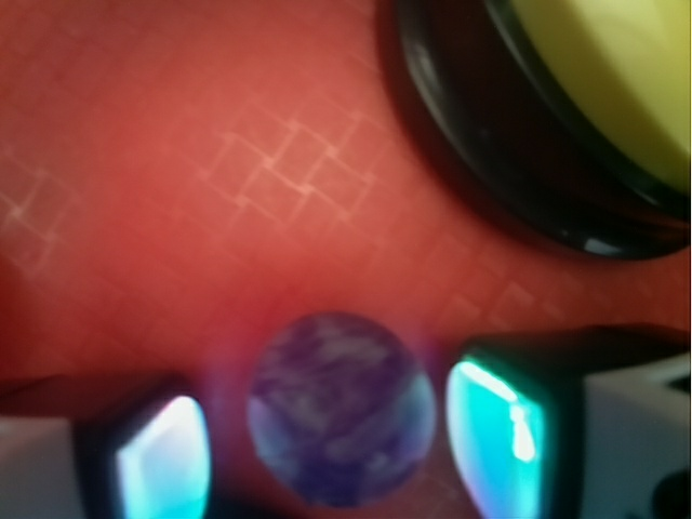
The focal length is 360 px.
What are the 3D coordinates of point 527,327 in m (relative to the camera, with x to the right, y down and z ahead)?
(0.040, 0.013, 0.070)

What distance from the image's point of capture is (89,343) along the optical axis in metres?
0.060

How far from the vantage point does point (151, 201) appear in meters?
0.061

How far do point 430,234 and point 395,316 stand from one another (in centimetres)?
1.7

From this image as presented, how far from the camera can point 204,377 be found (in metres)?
0.062

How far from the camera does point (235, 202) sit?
0.063 m

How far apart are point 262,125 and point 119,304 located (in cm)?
4.0

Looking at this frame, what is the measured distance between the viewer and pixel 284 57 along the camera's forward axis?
0.209 ft

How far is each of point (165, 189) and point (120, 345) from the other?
0.093ft

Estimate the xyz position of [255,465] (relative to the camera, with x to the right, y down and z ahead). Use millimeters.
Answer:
(-13, 37, 64)

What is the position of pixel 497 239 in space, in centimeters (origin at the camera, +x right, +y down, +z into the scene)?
(3.3, -0.5, 6.9)

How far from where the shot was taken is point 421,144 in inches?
2.65

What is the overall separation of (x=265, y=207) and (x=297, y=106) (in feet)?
0.064

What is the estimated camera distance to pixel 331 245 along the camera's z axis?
0.065m

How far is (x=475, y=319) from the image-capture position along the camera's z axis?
2.70 inches

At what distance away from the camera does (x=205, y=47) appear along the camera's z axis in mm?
62

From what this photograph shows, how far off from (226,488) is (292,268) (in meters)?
0.042

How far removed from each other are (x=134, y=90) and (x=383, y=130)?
0.148 feet
